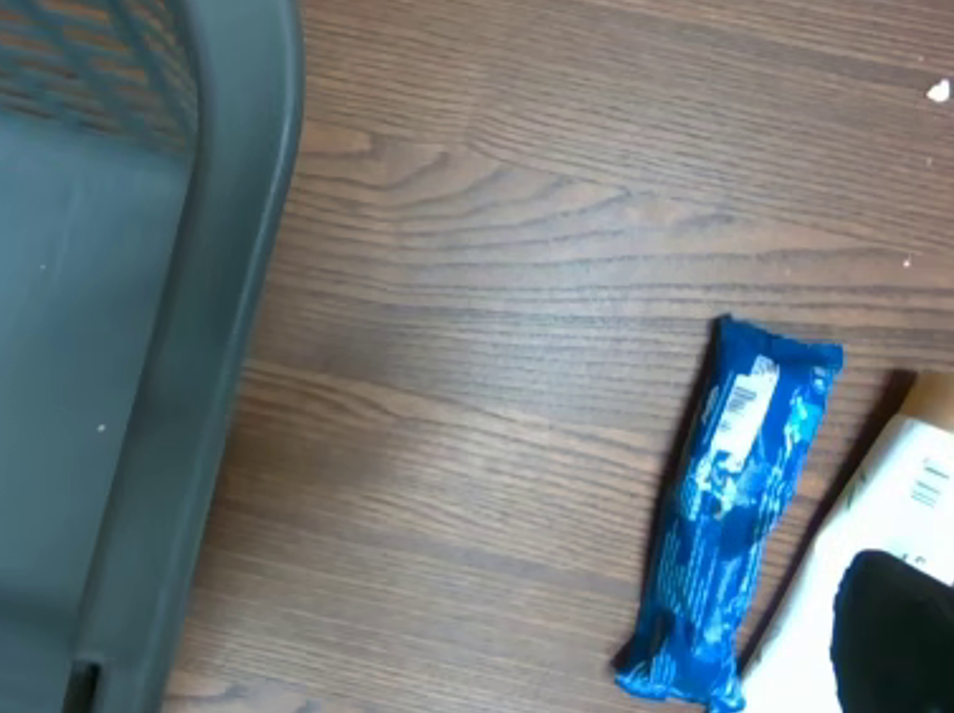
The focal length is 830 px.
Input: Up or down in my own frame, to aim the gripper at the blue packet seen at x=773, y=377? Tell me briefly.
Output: Move the gripper down.
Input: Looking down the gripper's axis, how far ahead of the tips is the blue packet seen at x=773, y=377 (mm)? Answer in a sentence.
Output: Only counting the approach direction, the blue packet seen at x=773, y=377 is forward of the fingertip plane by 260 millimeters.
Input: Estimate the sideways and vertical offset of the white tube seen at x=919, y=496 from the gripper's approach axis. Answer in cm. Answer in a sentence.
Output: It's 24.2 centimeters to the right and 17.0 centimeters down in the gripper's frame.
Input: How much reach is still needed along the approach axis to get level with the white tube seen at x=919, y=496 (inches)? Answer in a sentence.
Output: Only counting the approach direction, the white tube seen at x=919, y=496 is forward of the fingertip plane by 8.9 inches.
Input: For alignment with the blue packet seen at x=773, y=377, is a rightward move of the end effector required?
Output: Yes
